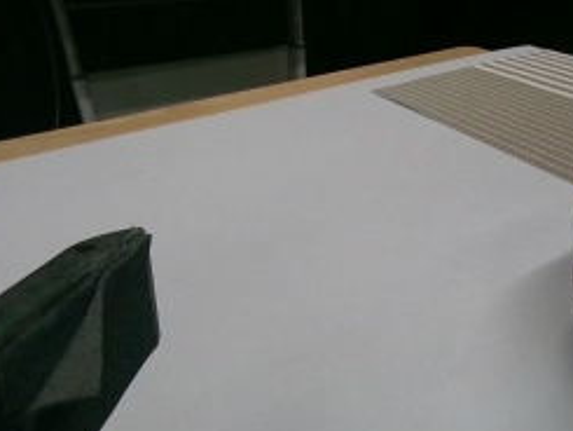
Prompt: I'm trying to figure out if the point at (246, 371) or the point at (33, 106) is closer to the camera. Which?
Response: point at (246, 371)

Prompt: Determine the additional camera distance of the point at (54, 120) over the point at (337, 420). Give it in cm.
Response: 146.5

Prompt: Depth reading at the point at (527, 427) (cm)?
Response: 18.4

Prompt: Please give distance of the point at (33, 106) from the point at (54, 120). Give it in cm.
Response: 6.9

Prompt: So how far away from us is the point at (539, 125) in this picture (cm)?
Response: 42.3

Prompt: What depth does the camera see the point at (148, 78) at (cm)?
Response: 171.8

